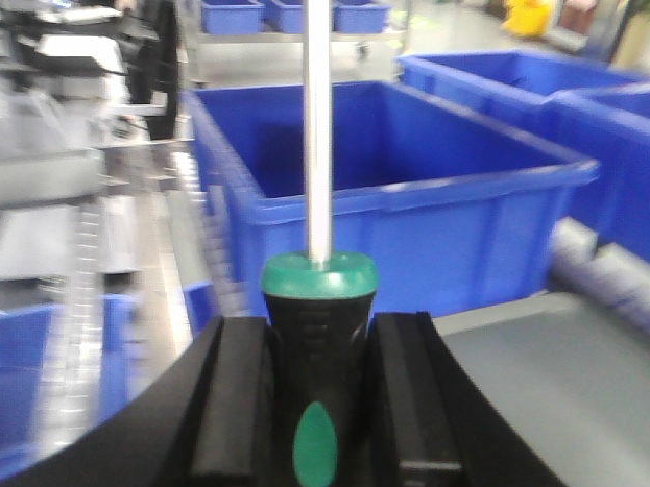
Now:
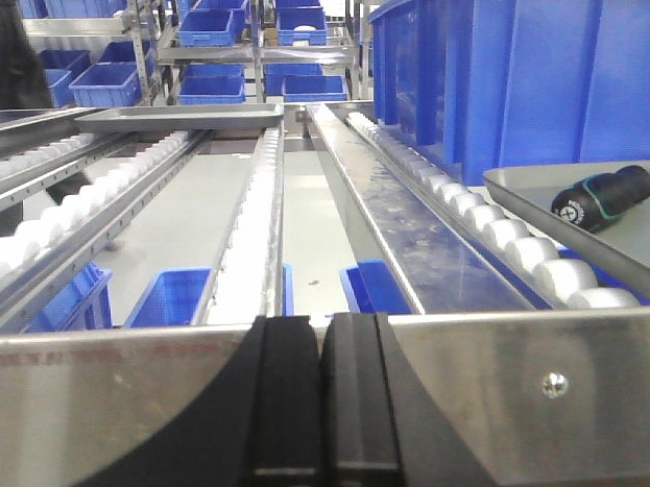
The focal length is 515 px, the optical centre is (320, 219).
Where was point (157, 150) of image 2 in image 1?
out of view
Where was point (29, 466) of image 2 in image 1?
out of view
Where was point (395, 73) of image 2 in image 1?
[205, 175]
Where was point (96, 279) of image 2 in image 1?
out of view
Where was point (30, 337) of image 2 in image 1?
out of view
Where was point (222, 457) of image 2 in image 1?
on the gripper
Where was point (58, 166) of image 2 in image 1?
out of view
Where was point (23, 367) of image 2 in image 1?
out of view
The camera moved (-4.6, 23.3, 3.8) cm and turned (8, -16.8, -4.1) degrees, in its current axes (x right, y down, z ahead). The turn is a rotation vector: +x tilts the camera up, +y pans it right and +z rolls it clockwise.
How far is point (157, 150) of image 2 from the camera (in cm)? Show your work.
In image 1: out of view, so can't triangulate
Depth by eye ≈ 66.8 cm
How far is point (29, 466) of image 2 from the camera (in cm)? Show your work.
In image 1: out of view, so can't triangulate
Depth by eye ≈ 14.4 cm
